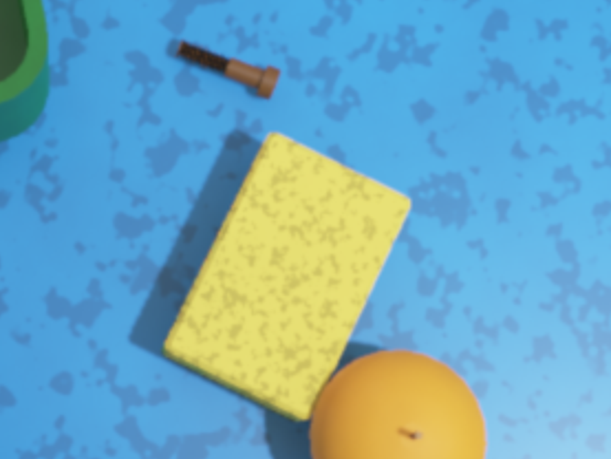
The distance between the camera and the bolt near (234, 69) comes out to sixty-eight centimetres.
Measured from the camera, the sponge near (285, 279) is sixty-five centimetres away.
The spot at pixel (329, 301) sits sixty-five centimetres from the camera.
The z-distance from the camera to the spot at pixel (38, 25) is sixty-one centimetres.
